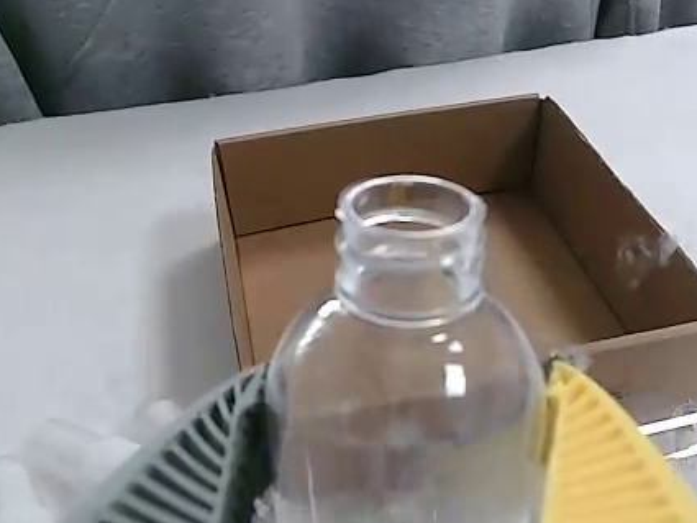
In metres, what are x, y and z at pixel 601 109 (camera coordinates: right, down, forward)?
(0.178, -0.108, 0.517)

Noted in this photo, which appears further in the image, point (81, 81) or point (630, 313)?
point (81, 81)

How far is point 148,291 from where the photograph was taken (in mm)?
395

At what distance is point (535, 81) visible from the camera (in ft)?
1.79

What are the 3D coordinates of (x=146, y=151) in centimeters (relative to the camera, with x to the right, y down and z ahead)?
(-13.5, -7.4, 49.8)

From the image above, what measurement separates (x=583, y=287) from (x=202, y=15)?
321 mm

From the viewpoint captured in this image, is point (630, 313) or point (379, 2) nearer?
point (630, 313)

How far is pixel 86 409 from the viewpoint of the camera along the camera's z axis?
0.34 meters

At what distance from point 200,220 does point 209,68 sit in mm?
159

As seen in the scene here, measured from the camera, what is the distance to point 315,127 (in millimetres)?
396

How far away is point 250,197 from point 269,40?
17.9 centimetres

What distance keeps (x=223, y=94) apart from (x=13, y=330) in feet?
0.83

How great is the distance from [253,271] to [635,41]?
373mm

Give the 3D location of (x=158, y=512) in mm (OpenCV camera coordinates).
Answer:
(-23, 30, 91)

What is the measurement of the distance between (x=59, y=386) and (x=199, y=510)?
0.28 m

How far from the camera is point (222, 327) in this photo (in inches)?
14.67

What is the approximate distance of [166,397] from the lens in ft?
1.11

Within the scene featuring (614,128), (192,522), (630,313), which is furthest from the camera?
(614,128)

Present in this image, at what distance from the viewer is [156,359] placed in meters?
0.36

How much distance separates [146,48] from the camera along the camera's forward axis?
531 mm

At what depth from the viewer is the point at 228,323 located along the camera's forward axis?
0.37 meters

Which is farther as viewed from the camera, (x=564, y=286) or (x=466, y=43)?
(x=466, y=43)

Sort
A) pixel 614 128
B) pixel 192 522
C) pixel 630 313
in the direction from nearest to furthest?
pixel 192 522 → pixel 630 313 → pixel 614 128
